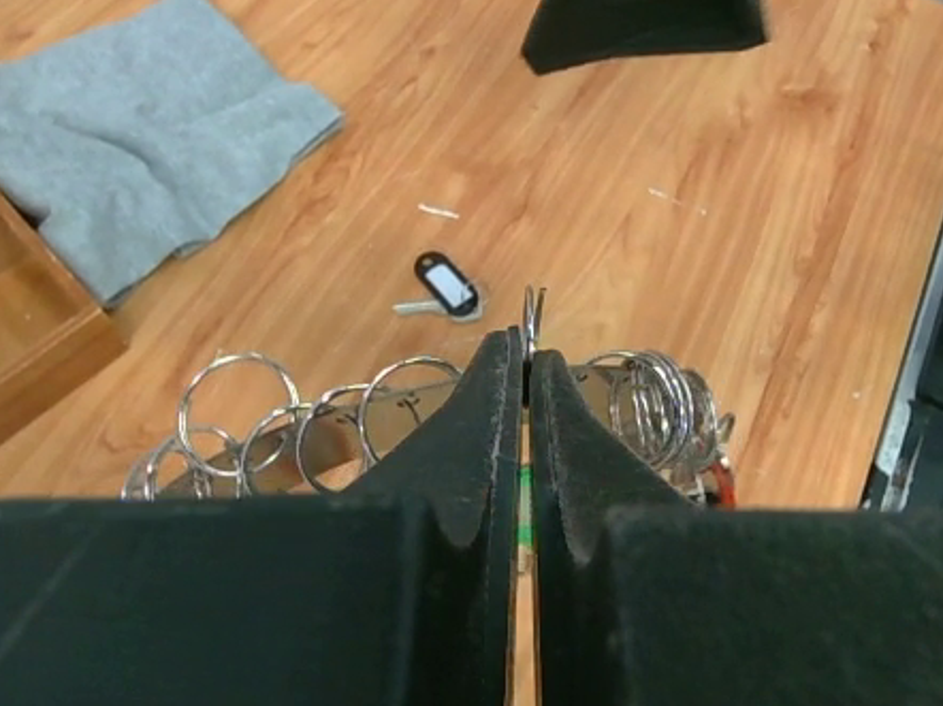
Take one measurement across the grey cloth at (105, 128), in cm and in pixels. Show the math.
Actual span ≈ 18.0 cm
Edge pixels: (17, 204), (229, 22)
Span in the image = √((229 − 17)² + (204 − 22)²) = 279 px
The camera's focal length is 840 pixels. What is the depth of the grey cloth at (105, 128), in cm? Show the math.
Distance from the camera = focal length × actual span ÷ span in the image = 840 × 18.0 ÷ 279 = 54.2 cm
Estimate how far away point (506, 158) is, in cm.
55.2
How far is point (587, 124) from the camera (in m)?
0.572
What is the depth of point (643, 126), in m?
0.576
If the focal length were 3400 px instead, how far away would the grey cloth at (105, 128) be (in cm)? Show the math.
Distance from the camera = focal length × actual span ÷ span in the image = 3400 × 18.0 ÷ 279 = 219.4 cm
